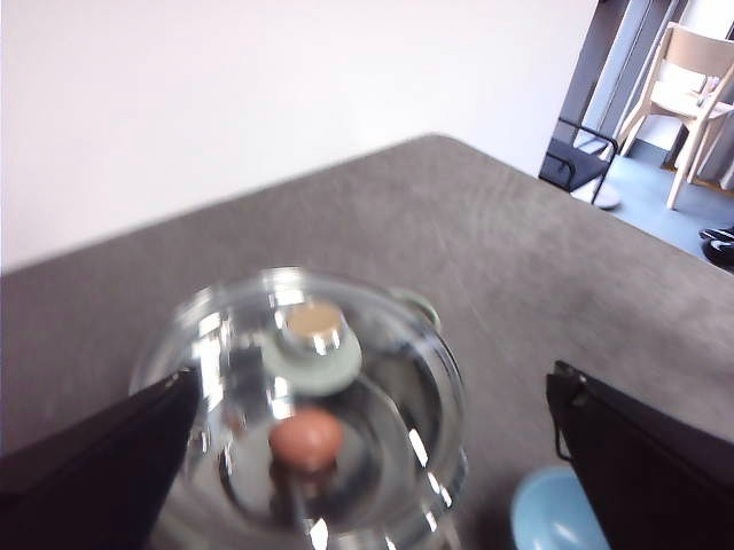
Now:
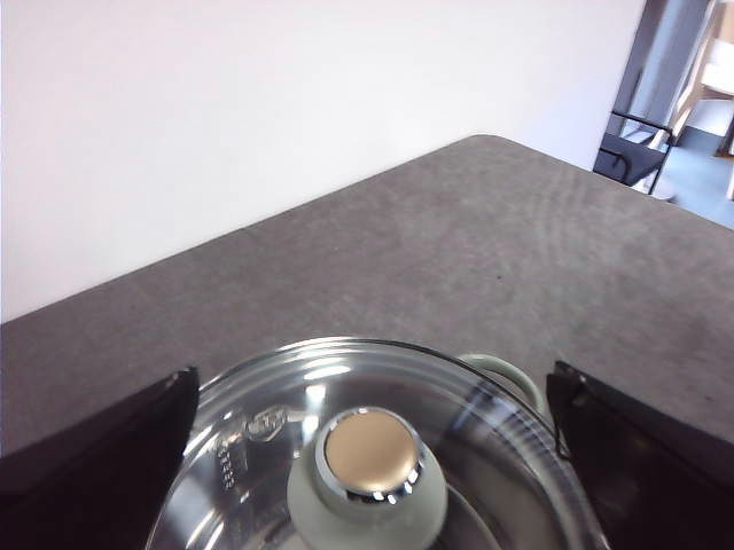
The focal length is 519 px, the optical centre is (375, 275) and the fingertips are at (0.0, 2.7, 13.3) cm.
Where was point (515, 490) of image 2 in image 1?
[408, 374]
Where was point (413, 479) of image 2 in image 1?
[338, 336]
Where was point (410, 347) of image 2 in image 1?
[349, 282]
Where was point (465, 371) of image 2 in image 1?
[385, 296]
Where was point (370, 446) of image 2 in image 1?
[314, 321]
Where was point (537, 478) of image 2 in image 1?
[423, 361]
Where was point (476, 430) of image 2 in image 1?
[386, 335]
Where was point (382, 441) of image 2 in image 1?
[321, 318]
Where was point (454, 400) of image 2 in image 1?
[375, 316]
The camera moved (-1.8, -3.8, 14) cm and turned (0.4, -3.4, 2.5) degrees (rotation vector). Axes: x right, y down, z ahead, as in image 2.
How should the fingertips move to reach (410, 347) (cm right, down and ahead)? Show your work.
Match in image 1: (349, 282)
Lens distortion: small
Without the rotation = (349, 282) rotated by (-0.4, 3.4, -2.5) degrees = (380, 286)
Parallax in y = 286 − 347 = -61 px
Pixels from centre = 286 − 275 = 11 px
Depth = (focal length × move down − pixels from centre × move ahead) / parallax = (519 × (-3.8) − 11 × 14) / (-61) = (-1972.2 − 154) / (-61) = -2126.2 / (-61) = 34.9 cm
Right of the camera = (x − centre x) × depth / focal length = (410 − 375) × 34.9 / 519 = 2.4 cm
Down from the camera = (y − centre y) × depth / focal length = (347 − 275) × 34.9 / 519 = 4.8 cm
From the fingertips = (right, down, depth) − fingertips = (2.4, 4.8, 34.9) − (0.0, 2.7, 13.3) = (2.4, 2.1, 21.6) cm
Is that point where the fingertips would close? no
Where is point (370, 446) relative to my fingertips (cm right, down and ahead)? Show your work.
Match in image 1: (314, 321)
Lens distortion: small
Without the rotation = (314, 321) rotated by (-0.4, 3.4, -2.5) degrees = (347, 326)
Parallax in y = 326 − 446 = -120 px
Pixels from centre = 326 − 275 = 51 px
Depth = (focal length × move down − pixels from centre × move ahead) / parallax = (519 × (-3.8) − 51 × 14) / (-120) = (-1972.2 − 714) / (-120) = -2686.2 / (-120) = 22.4 cm
Right of the camera = (x − centre x) × depth / focal length = (370 − 375) × 22.4 / 519 = -0.2 cm
Down from the camera = (y − centre y) × depth / focal length = (446 − 275) × 22.4 / 519 = 7.4 cm
From the fingertips = (right, down, depth) − fingertips = (-0.2, 7.4, 22.4) − (0.0, 2.7, 13.3) = (-0.2, 4.7, 9.1) cm
Is that point where the fingertips would close? no
